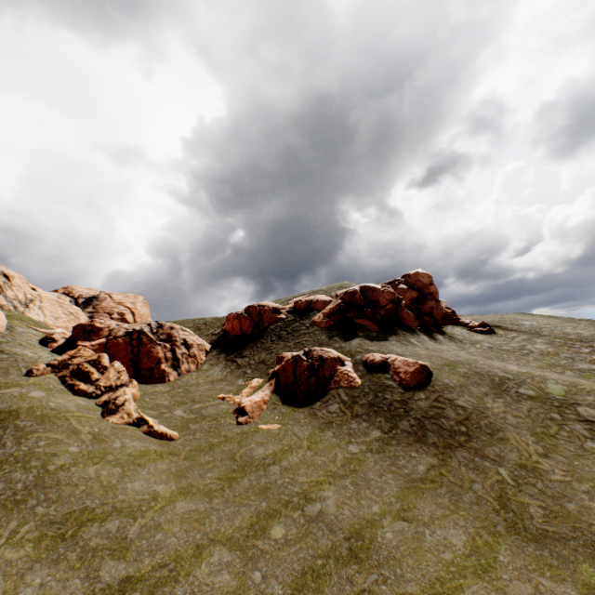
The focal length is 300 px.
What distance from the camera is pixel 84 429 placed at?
15.9 meters

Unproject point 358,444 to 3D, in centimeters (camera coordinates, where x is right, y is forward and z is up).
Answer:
(359, 1753, -868)

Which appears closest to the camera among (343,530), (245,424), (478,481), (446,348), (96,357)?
(343,530)

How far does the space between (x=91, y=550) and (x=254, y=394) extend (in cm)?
1353

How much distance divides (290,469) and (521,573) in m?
9.76

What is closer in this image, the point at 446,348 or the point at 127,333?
the point at 127,333

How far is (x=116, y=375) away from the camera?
72.4ft

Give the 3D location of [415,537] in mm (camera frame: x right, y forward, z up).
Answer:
(4629, 11711, -9460)

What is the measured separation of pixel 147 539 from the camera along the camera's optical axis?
37.2 ft

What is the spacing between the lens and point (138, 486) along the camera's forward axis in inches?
539

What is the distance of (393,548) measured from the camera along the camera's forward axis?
1122cm

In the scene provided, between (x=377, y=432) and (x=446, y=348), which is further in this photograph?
(x=446, y=348)

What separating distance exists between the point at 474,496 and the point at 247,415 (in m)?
13.6

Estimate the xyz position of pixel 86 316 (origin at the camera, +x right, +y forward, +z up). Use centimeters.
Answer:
(-3652, 5159, -331)

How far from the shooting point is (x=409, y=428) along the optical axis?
18.1 m

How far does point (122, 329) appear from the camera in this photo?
28.5 metres

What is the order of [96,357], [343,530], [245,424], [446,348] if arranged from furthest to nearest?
[446,348] → [96,357] → [245,424] → [343,530]

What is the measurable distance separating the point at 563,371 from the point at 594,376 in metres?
2.04

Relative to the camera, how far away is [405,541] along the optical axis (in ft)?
37.8

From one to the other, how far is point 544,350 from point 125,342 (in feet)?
140

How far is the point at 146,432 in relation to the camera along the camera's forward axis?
17.9 metres

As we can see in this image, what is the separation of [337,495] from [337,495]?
72mm

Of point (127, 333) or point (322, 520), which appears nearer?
point (322, 520)
